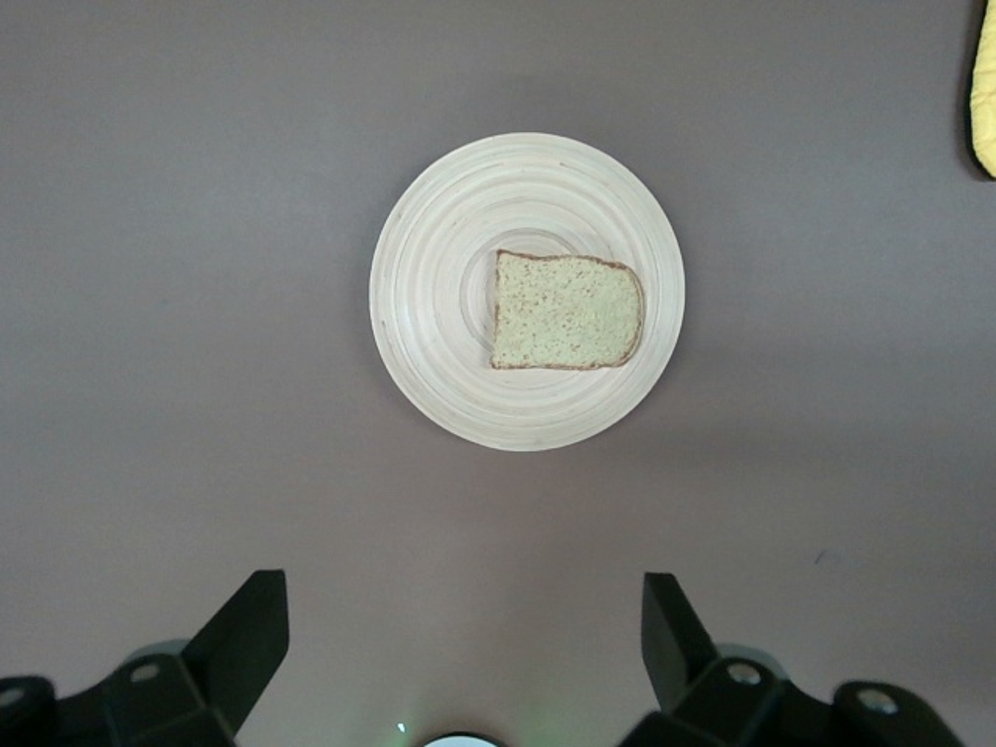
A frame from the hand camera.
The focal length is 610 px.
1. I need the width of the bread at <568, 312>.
5.6 in
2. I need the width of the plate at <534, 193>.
11.9 in
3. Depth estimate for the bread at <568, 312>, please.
23.2 in
